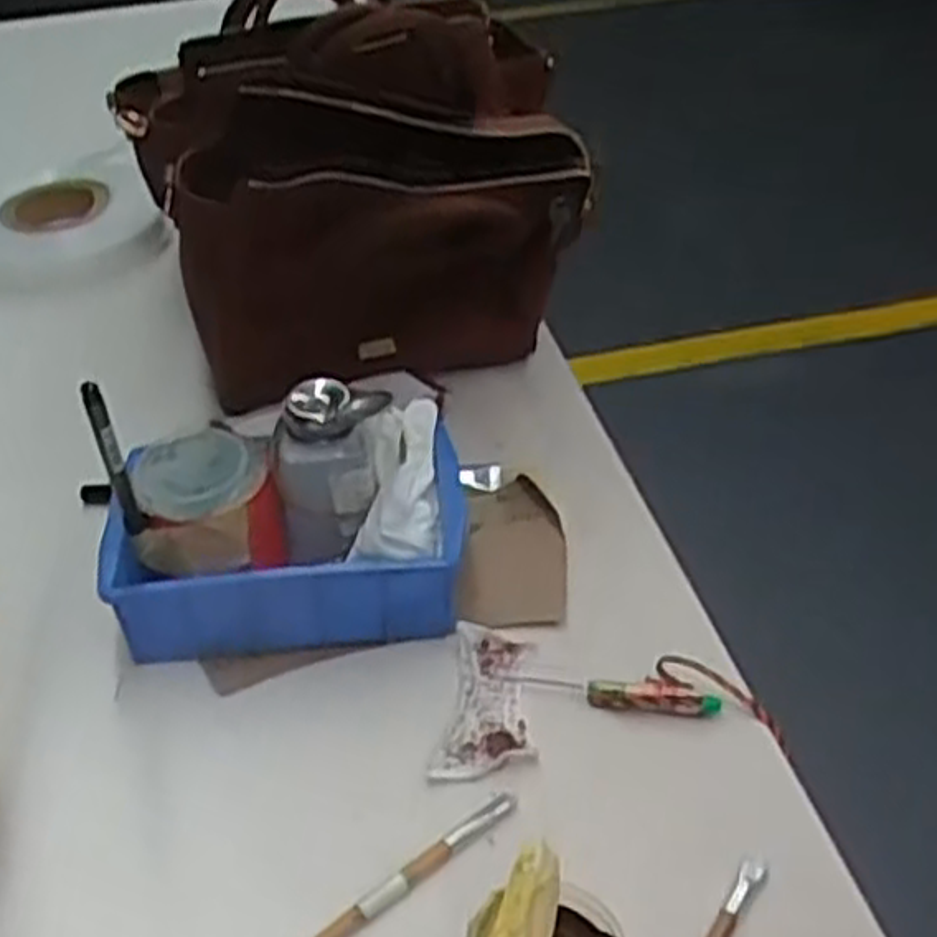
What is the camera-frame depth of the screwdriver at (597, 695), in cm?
59.6
